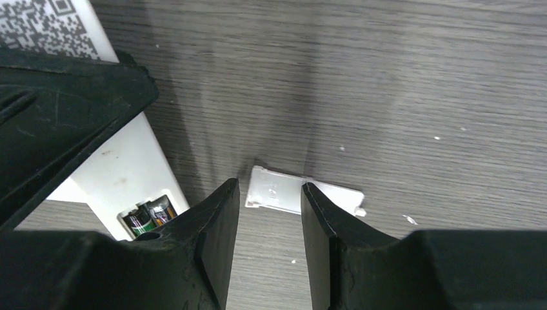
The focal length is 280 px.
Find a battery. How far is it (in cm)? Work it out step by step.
Pixel: (160, 209)
Endpoints: (151, 215), (171, 205)
Apparent size = sqrt((171 - 151)**2 + (215 - 205)**2) = 22 px
Physical size ~ 1.1 cm
Distance = focal length * physical size / apparent size = 280 * 1.1 / 22 = 14.0 cm
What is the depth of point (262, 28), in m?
0.118
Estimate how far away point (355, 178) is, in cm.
14.9
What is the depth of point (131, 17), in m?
0.121
